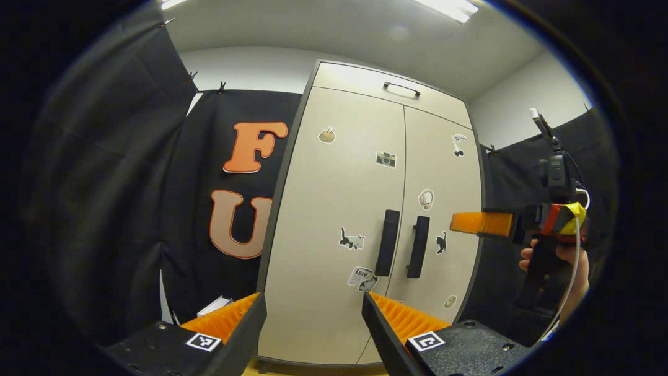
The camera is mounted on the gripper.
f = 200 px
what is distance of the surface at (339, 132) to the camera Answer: 44.8 centimeters
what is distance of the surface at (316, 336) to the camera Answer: 33.0 centimeters
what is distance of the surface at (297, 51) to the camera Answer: 169.6 centimeters
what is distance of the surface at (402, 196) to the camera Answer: 42.2 centimeters
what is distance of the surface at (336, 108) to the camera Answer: 47.0 centimeters
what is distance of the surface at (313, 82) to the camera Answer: 49.5 centimeters
